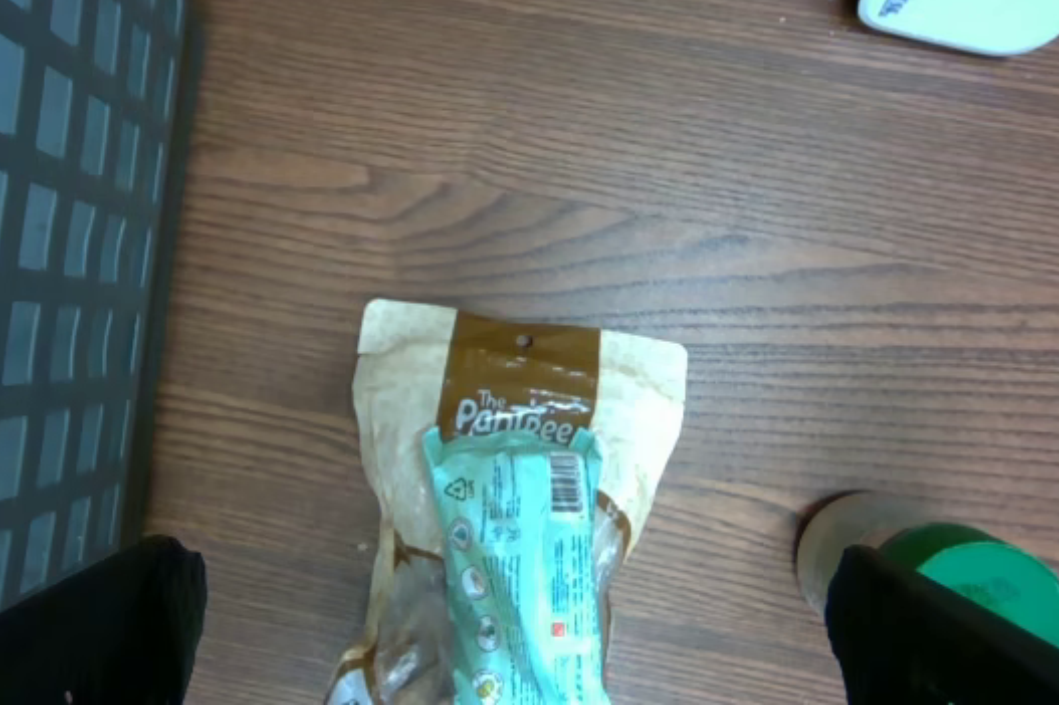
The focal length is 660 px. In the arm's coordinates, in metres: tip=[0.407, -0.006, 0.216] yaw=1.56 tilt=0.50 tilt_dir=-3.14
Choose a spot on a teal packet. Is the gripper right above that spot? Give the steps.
Teal packet: at (513, 481)
Spot straight below the gripper: (509, 442)
Offset right in the image ≈ 0.002 m
Offset up in the image ≈ -0.015 m
Image right, in the arm's axes = (cos(yaw), sin(yaw)) = (cos(1.56), sin(1.56)) = (0.011, 1.000)
Image up, in the arm's axes = (-sin(yaw), cos(yaw)) = (-1.000, 0.011)
Move = offset right × image right + offset up × image up = 0.002 × (0.011, 1.000) + (-0.015) × (-1.000, 0.011) = (0.015, 0.002) m
Goal = tip + move = (0.407, -0.006) + (0.015, 0.002) = (0.422, -0.004) m
Length of the move = √(0.015² + 0.002²) = 0.015 m
Lined up (within 0.02 m)? 0.015 < 0.02, so yes
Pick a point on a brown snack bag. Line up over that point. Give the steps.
Brown snack bag: at (469, 374)
Spot straight below the gripper: (509, 442)
Offset right in the image ≈ -0.018 m
Offset up in the image ≈ 0.028 m
Image right, in the arm's axes = (cos(yaw), sin(yaw)) = (cos(1.56), sin(1.56)) = (0.011, 1.000)
Image up, in the arm's axes = (-sin(yaw), cos(yaw)) = (-1.000, 0.011)
Move = offset right × image right + offset up × image up = -0.018 × (0.011, 1.000) + 0.028 × (-1.000, 0.011) = (-0.028, -0.018) m
Goal = tip + move = (0.407, -0.006) + (-0.028, -0.018) = (0.379, -0.024) m
Length of the move = √((-0.028)² + (-0.018)²) = 0.033 m
Already lined up (within 0.02 m)? 0.033 ≥ 0.02, so no
